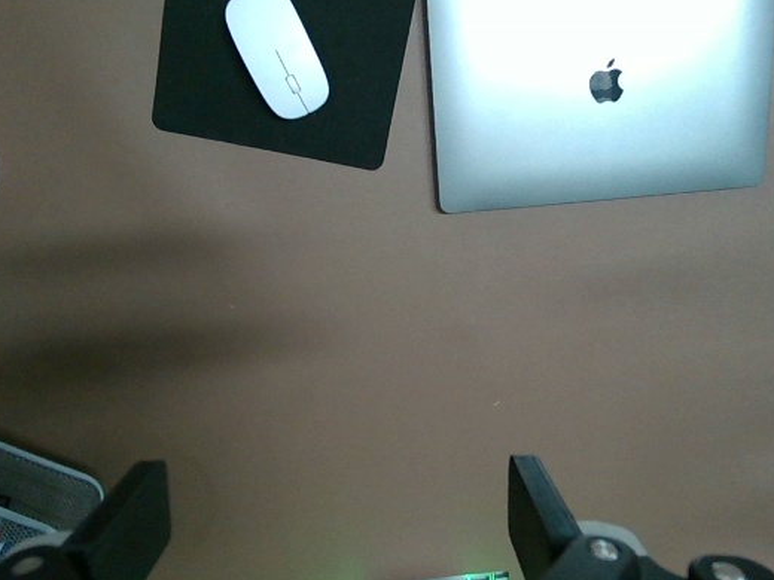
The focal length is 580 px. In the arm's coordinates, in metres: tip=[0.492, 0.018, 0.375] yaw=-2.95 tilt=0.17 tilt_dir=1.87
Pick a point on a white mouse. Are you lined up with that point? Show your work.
White mouse: at (265, 27)
Where the gripper would land: (358, 215)
Error right in the image ≈ -0.070 m
Error up in the image ≈ 0.162 m
Image right, in the arm's axes = (cos(yaw), sin(yaw)) = (cos(-2.95), sin(-2.95)) = (-0.982, -0.190)
Image up, in the arm's axes = (-sin(yaw), cos(yaw)) = (0.190, -0.982)
Move = error right × image right + error up × image up = -0.070 × (-0.982, -0.190) + 0.162 × (0.190, -0.982) = (0.100, -0.146) m
Goal = tip + move = (0.492, 0.018) + (0.100, -0.146) = (0.592, -0.128) m
Distance to move = √(0.100² + (-0.146)²) = 0.177 m
Lined up (within 0.02 m)? 0.177 ≥ 0.02, so no
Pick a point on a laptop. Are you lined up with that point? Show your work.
Laptop: at (597, 75)
Where the gripper would land: (358, 215)
Error right in the image ≈ 0.212 m
Error up in the image ≈ 0.120 m
Image right, in the arm's axes = (cos(yaw), sin(yaw)) = (cos(-2.95), sin(-2.95)) = (-0.982, -0.190)
Image up, in the arm's axes = (-sin(yaw), cos(yaw)) = (0.190, -0.982)
Move = error right × image right + error up × image up = 0.212 × (-0.982, -0.190) + 0.120 × (0.190, -0.982) = (-0.185, -0.158) m
Goal = tip + move = (0.492, 0.018) + (-0.185, -0.158) = (0.307, -0.140) m
Distance to move = √((-0.185)² + (-0.158)²) = 0.243 m
Lined up (within 0.02 m)? 0.243 ≥ 0.02, so no
